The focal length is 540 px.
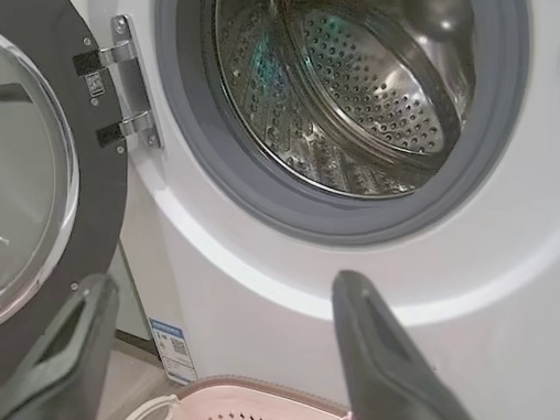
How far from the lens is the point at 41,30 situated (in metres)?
0.497

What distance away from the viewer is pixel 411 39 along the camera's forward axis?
817 millimetres

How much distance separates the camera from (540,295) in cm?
43.9

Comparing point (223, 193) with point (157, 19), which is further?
point (223, 193)

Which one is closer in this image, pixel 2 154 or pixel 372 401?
pixel 372 401

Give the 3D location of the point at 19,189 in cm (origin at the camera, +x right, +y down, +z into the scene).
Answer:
(-24.7, -2.0, 49.3)

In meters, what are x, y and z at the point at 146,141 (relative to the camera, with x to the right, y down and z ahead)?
(-0.156, -0.079, 0.624)

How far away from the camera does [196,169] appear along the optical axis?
1.995ft

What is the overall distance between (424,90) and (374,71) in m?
0.080

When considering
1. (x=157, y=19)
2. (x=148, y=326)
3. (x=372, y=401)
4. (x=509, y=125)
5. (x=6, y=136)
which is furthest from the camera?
(x=148, y=326)

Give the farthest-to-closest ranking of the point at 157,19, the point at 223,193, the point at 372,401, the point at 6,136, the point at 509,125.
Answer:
the point at 223,193 > the point at 157,19 > the point at 6,136 > the point at 509,125 > the point at 372,401

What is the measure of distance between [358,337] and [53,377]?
0.050 meters

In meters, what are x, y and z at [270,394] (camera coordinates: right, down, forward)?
(-0.010, 0.213, 0.612)

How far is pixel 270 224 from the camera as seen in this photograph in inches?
23.17

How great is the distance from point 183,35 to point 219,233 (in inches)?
8.67

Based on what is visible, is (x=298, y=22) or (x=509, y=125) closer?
(x=509, y=125)

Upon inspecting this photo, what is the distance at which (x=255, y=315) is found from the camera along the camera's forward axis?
63.8 cm

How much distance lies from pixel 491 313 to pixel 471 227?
74 mm

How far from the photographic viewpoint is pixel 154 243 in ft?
2.242

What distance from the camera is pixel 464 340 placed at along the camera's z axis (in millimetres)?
494

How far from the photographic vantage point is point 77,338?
8.7 centimetres

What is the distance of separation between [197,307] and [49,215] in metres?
0.249

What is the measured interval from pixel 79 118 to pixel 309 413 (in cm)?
40.0
